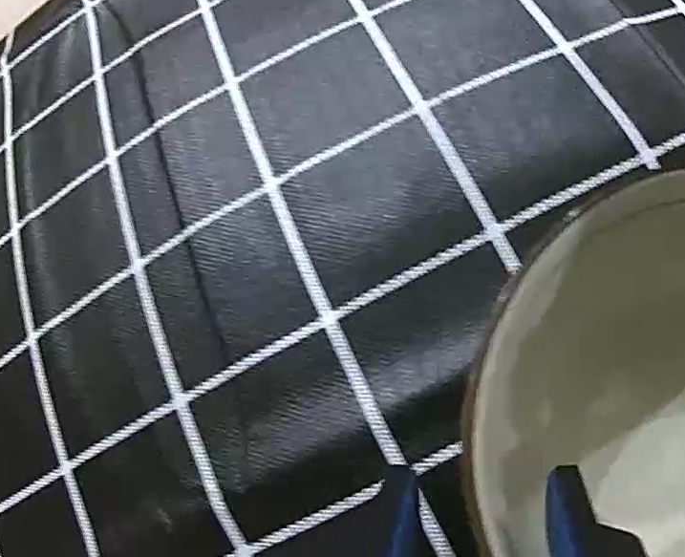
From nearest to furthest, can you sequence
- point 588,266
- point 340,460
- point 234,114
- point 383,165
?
point 588,266 → point 340,460 → point 383,165 → point 234,114

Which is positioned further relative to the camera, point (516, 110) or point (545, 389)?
point (516, 110)

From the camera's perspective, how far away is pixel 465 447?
88 mm

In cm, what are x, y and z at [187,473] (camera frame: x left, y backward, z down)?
(4.6, -15.7, 5.4)

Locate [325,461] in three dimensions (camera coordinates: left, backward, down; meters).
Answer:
(0.006, -0.148, 0.047)

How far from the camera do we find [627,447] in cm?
12.3

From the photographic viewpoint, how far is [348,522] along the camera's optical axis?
142 millimetres

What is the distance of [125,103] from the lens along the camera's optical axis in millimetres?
206

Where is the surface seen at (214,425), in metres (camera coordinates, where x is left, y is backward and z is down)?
(0.037, -0.159, 0.040)

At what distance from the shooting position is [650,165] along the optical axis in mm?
149

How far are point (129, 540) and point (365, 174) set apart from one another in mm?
130

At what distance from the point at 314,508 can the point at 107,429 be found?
0.07 meters

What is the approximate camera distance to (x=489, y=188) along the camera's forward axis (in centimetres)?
15.9

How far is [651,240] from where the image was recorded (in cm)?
10.3

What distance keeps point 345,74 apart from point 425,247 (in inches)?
2.64

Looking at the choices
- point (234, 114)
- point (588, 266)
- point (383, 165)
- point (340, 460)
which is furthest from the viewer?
point (234, 114)

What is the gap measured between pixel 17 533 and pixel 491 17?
0.776 feet

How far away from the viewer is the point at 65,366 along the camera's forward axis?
0.18 m

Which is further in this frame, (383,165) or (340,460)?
(383,165)

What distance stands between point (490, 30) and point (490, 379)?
0.13 m

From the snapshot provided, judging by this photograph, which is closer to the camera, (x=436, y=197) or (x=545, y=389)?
(x=545, y=389)

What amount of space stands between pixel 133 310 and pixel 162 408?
33mm

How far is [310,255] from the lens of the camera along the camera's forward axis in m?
0.17
